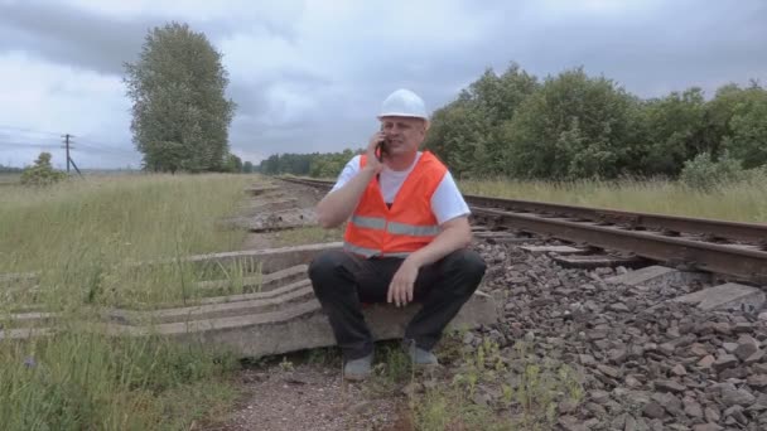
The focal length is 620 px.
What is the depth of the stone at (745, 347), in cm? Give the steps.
Endpoints: (735, 355), (755, 339)
True size: about 13.1 cm
Apparent size = sqrt((755 - 735)^2 + (355 - 339)^2) = 26 px
Distance from the camera = focal length * true size / apparent size = 620 * 13.1 / 26 = 312.4 cm
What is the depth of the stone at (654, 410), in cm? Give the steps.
Endpoints: (641, 409), (664, 410)
True size: about 9.8 cm
Apparent size = sqrt((664 - 641)^2 + (410 - 409)^2) = 23 px
Distance from the camera = focal length * true size / apparent size = 620 * 9.8 / 23 = 264.2 cm
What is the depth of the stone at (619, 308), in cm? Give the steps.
Endpoints: (607, 307), (628, 307)
True size: about 14.1 cm
Apparent size = 628 - 607 = 21 px
Distance from the camera = focal length * true size / apparent size = 620 * 14.1 / 21 = 416.3 cm
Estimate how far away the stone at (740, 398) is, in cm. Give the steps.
Endpoints: (721, 395), (755, 398)
True size: about 14.6 cm
Apparent size = sqrt((755 - 721)^2 + (398 - 395)^2) = 34 px
Distance from the camera = focal length * true size / apparent size = 620 * 14.6 / 34 = 266.2 cm
